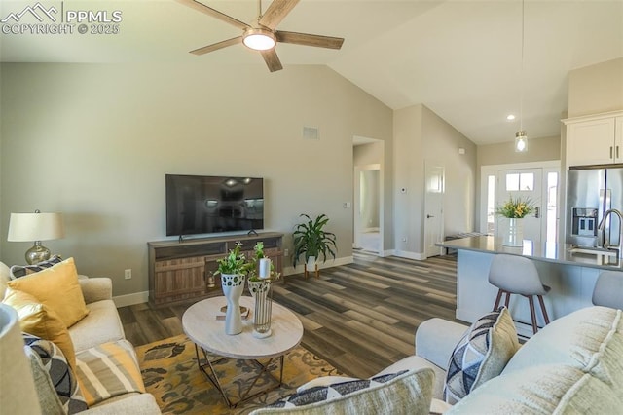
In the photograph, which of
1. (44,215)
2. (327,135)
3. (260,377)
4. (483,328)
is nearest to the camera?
(483,328)

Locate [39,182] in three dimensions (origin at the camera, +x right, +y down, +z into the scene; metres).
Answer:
(-3.01, -0.27, 3.40)

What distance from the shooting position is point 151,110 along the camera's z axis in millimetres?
4008

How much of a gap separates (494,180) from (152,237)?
7.79m

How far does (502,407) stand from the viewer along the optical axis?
25.0 inches

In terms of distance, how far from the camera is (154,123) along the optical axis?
4.03 meters

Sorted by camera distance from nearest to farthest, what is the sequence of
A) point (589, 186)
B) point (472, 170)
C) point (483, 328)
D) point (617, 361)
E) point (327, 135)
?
point (617, 361) → point (483, 328) → point (589, 186) → point (327, 135) → point (472, 170)

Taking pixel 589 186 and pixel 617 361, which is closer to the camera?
pixel 617 361

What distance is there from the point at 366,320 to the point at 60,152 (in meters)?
3.96

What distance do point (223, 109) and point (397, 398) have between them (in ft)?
15.0

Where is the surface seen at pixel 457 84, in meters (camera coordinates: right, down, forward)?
(2.63, -2.22, 5.55)

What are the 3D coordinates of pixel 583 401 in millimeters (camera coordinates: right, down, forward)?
(566, 404, 639)

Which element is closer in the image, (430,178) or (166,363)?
(166,363)

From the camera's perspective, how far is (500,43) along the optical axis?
4348mm

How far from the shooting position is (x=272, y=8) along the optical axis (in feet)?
6.85

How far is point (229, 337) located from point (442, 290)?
3498 millimetres

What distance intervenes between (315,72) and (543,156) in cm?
549

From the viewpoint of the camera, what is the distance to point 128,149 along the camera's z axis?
152 inches

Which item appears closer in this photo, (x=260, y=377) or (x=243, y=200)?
(x=260, y=377)

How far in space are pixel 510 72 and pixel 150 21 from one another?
16.9 feet

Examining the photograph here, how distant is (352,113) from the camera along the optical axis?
615cm

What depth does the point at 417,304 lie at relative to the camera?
3.95 m

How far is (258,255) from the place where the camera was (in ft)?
7.00
